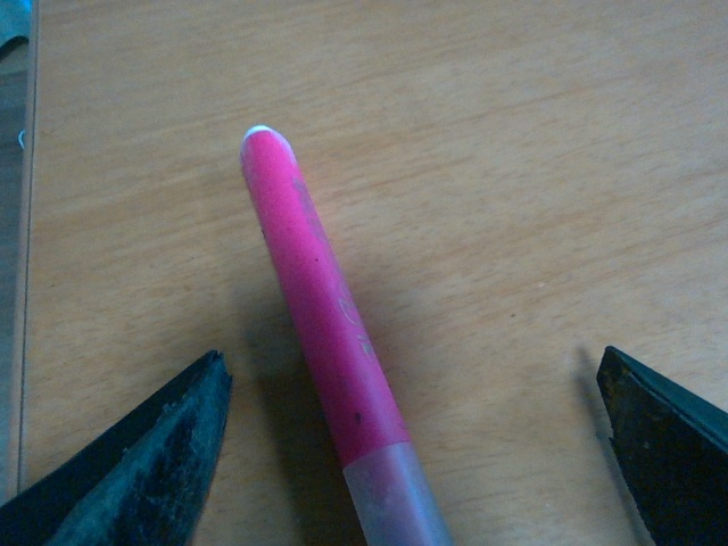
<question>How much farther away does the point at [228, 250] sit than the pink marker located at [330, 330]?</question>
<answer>3.3 cm.</answer>
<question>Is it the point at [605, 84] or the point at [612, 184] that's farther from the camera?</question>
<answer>The point at [605, 84].</answer>
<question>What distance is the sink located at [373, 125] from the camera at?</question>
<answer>No sink visible.</answer>
